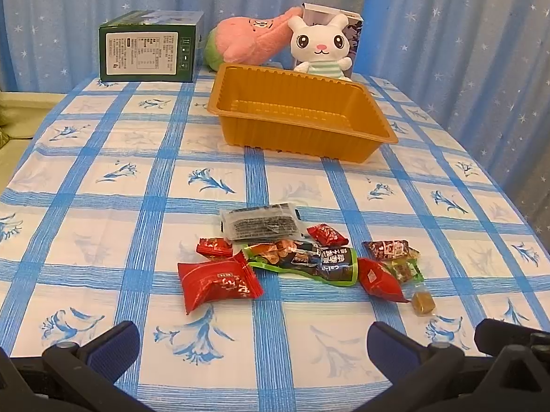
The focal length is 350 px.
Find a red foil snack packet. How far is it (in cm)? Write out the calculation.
Pixel: (230, 278)
Edges: (182, 288), (254, 273)
Span in the image = √((254 - 182)² + (288 - 273)²) = 74 px
Real span ≈ 6.5 cm
Depth = focal length · real span / span in the image = 350 · 6.5 / 74 = 30.7 cm
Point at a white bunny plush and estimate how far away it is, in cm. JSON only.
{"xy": [321, 46], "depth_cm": 62.1}
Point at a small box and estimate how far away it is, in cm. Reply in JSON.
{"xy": [142, 46], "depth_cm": 60.4}
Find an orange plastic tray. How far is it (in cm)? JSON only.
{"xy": [272, 105], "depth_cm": 61.4}
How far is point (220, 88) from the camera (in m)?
0.493
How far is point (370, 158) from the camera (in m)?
0.532
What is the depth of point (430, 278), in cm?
35.7
